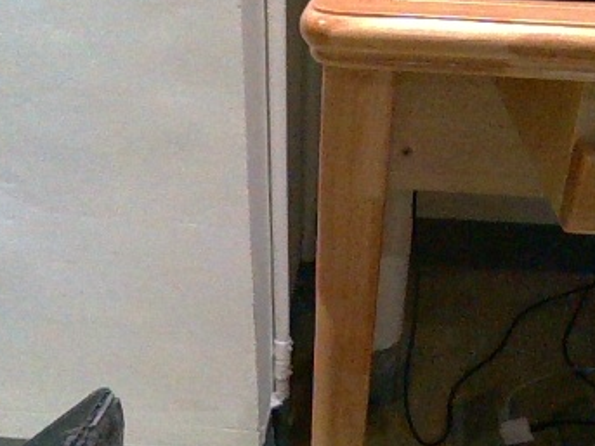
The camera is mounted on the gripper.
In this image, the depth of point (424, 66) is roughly 0.342 m.
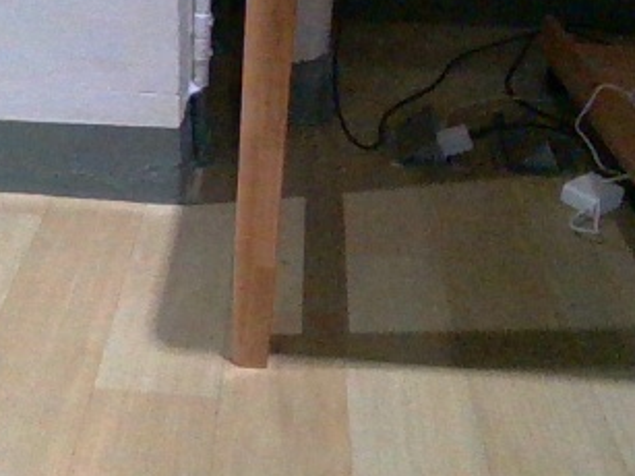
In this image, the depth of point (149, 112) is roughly 1.059 m.
